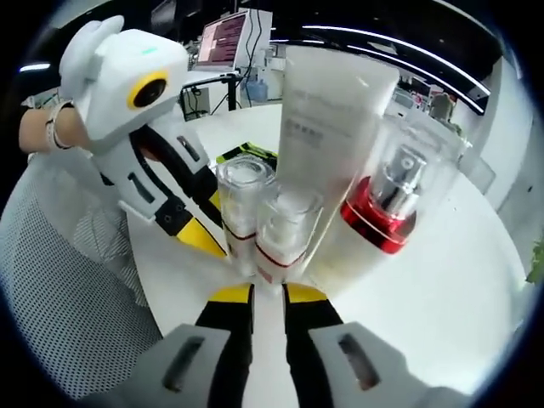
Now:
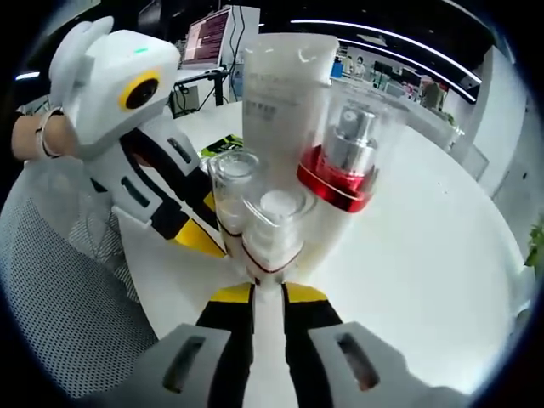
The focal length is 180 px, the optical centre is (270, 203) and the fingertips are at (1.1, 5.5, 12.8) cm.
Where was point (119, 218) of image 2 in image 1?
[126, 215]
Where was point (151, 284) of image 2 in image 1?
[156, 282]
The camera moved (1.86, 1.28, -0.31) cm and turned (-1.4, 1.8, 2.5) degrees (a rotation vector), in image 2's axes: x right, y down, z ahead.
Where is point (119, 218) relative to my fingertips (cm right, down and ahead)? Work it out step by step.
Same point in image 1: (126, 215)
Lens distortion: too large to triangulate
Depth by eye ≈ 19.6 cm
Right of the camera ≈ -22.4 cm
Down from the camera ≈ 2.1 cm
From the fingertips = (right, down, depth) − fingertips = (-22.4, 2.1, 19.6) − (1.1, 5.5, 12.8) = (-23.5, -3.4, 6.8) cm
Between the fingers? no
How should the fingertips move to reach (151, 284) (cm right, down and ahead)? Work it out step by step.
Same point in image 1: (156, 282)
Lens distortion: too large to triangulate
Depth by eye ≈ 14.5 cm
Right of the camera ≈ -12.5 cm
Down from the camera ≈ 8.5 cm
From the fingertips = (right, down, depth) − fingertips = (-12.5, 8.5, 14.5) − (1.1, 5.5, 12.8) = (-13.6, 3.0, 1.7) cm
Between the fingers? no
